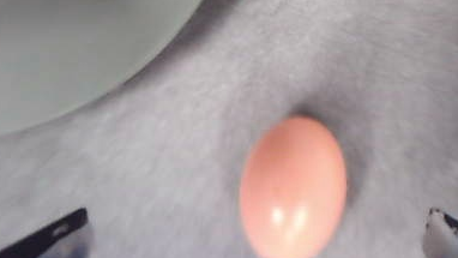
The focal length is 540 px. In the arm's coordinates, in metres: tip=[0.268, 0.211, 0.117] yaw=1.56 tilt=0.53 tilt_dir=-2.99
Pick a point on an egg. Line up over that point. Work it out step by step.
Egg: pixel (294, 174)
Where the gripper would land: (279, 213)
Gap right in the picture ≈ 0.007 m
Gap up in the picture ≈ 0.016 m
Picture right, in the arm's axes = (cos(yaw), sin(yaw)) = (cos(1.56), sin(1.56)) = (0.011, 1.000)
Picture up, in the arm's axes = (-sin(yaw), cos(yaw)) = (-1.000, 0.011)
Move = gap right · picture right + gap up · picture up = 0.007 · (0.011, 1.000) + 0.016 · (-1.000, 0.011) = (-0.016, 0.007) m
Goal = tip + move = (0.268, 0.211) + (-0.016, 0.007) = (0.252, 0.218) m
Length of the move = √((-0.016)² + 0.007²) = 0.017 m
Lined up to begin with (within 0.02 m)? 0.017 < 0.02, so yes
